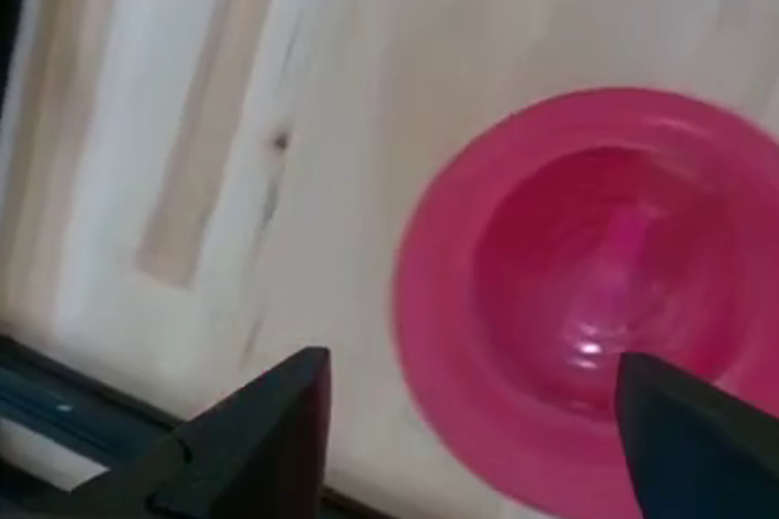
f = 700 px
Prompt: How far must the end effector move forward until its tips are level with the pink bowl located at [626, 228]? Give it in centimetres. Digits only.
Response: 12

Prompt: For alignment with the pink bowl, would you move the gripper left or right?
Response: right

